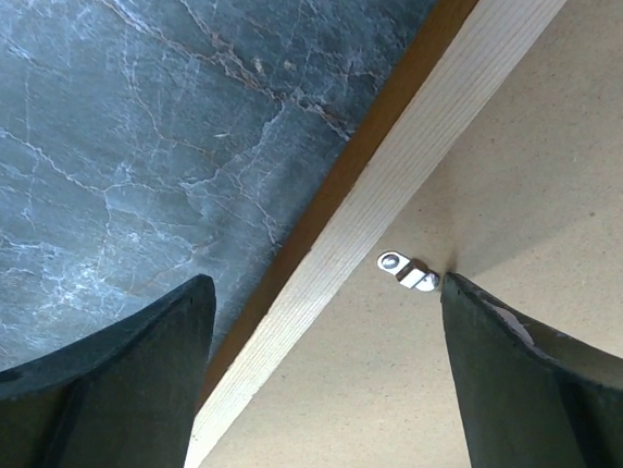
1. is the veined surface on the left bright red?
no, the veined surface is a blue-grey color.
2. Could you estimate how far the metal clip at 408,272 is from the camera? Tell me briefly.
Close to 5.8 inches.
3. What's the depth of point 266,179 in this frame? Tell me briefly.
Around 5.3 inches.
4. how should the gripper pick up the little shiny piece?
pinch it gently by its sides
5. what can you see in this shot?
a small shiny metal piece on a tan board with a pale wooden edge, a blue-grey veined surface, and two dark gripper fingers.
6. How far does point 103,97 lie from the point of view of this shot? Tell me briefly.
Close to 4.7 inches.
